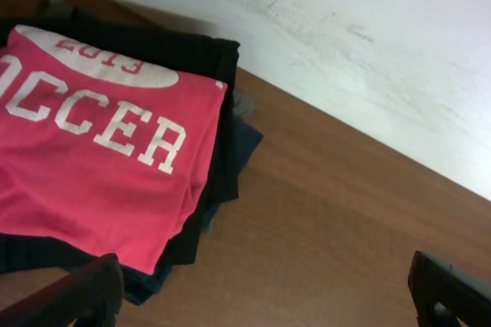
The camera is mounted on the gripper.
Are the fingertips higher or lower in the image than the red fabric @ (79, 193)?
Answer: Lower.
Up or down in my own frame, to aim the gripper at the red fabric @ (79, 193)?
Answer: Down.
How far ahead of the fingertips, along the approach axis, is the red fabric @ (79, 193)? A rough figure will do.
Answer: 16 cm.
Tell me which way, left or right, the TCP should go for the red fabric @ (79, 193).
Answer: Left.
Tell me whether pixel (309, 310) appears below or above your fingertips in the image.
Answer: Below.
